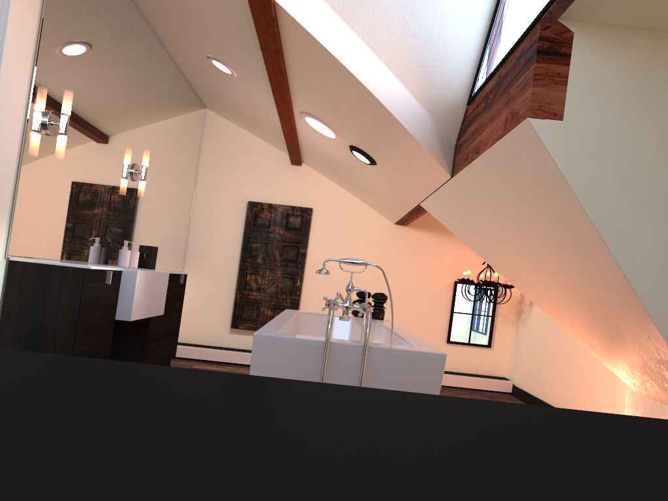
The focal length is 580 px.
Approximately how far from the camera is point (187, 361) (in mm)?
5480

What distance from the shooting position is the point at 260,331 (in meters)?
2.45

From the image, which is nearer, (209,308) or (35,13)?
(35,13)

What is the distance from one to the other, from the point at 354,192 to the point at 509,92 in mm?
3388

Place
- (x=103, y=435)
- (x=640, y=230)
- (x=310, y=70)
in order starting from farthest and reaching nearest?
(x=310, y=70) > (x=640, y=230) > (x=103, y=435)

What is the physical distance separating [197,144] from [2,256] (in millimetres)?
3395

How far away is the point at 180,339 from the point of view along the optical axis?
579 centimetres

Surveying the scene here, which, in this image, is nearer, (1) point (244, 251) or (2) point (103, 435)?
(2) point (103, 435)

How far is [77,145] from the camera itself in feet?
10.2

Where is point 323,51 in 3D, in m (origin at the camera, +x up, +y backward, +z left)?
(1.06, -2.75, 0.05)

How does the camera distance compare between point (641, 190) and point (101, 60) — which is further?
point (101, 60)

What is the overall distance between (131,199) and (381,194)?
2.03 metres

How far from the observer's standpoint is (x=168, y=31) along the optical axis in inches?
155

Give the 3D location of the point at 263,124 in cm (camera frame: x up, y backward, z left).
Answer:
(132, -514, 62)

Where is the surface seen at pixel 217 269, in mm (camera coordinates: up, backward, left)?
(39, -5801, 1169)

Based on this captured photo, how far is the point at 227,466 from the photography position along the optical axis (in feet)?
1.21

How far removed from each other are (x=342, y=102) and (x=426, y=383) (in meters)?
1.71

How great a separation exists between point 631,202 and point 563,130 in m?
0.35

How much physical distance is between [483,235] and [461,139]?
0.56 m

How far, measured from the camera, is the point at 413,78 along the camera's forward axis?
2.98 meters

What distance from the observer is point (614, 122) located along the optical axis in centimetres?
206

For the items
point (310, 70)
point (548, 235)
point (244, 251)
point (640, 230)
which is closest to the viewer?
point (640, 230)

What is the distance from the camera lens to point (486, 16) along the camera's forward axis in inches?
110
